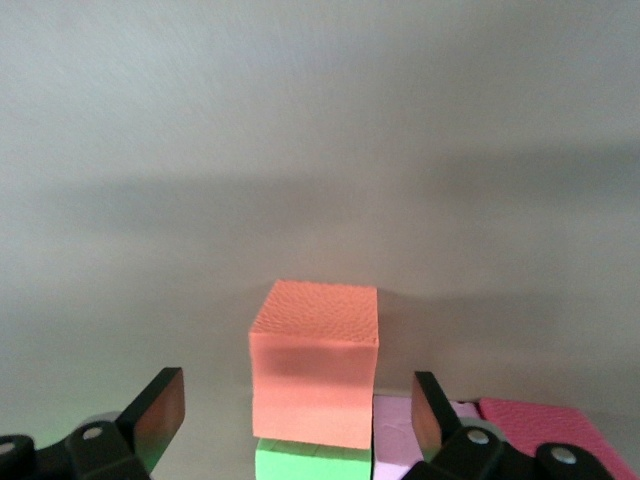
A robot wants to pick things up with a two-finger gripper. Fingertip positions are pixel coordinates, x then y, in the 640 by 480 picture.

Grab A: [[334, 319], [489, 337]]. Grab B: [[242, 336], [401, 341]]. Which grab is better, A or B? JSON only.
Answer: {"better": "B", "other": "finger_hits_object"}

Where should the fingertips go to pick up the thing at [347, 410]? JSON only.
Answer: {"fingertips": [[247, 348], [392, 360]]}

